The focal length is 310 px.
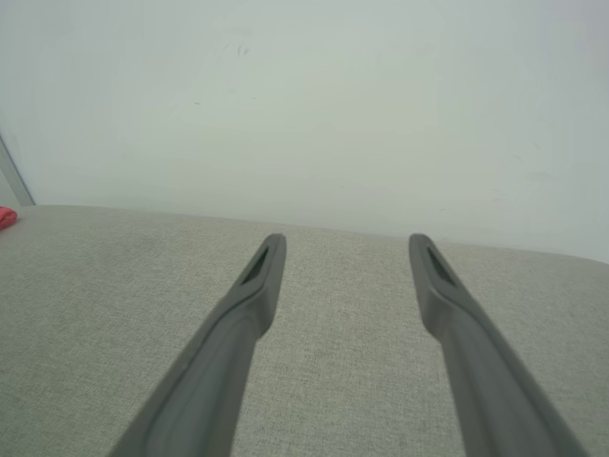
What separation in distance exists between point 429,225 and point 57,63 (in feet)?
2.658

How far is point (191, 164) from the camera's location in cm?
67.7

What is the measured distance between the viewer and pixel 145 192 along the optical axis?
0.750m

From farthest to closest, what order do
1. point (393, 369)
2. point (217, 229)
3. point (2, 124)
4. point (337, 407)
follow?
point (2, 124) > point (217, 229) > point (393, 369) > point (337, 407)

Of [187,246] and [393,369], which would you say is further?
[187,246]

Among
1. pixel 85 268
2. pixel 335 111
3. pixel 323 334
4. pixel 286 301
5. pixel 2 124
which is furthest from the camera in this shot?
pixel 2 124

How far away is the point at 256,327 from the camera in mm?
83

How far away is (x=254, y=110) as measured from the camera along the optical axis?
585 millimetres

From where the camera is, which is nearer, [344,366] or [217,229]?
[344,366]

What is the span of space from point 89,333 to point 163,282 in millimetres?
83

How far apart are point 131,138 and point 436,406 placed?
0.730 m

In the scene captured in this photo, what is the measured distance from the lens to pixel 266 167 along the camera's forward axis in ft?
2.080

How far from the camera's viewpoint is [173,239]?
462 mm

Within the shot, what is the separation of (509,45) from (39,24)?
84.6cm

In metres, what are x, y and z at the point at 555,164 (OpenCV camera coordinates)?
(0.437, -0.113, 0.484)

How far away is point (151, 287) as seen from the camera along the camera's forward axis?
0.367 meters

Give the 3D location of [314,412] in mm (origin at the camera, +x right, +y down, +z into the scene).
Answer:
(7, 139, 234)

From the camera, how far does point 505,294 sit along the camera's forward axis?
1.087 ft

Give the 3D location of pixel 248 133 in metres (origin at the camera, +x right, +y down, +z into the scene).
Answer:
(-0.107, -0.183, 0.610)

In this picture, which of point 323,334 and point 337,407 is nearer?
point 337,407

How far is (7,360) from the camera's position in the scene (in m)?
0.294

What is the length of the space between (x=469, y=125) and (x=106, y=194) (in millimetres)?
812

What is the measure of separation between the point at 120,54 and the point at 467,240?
2.485 ft
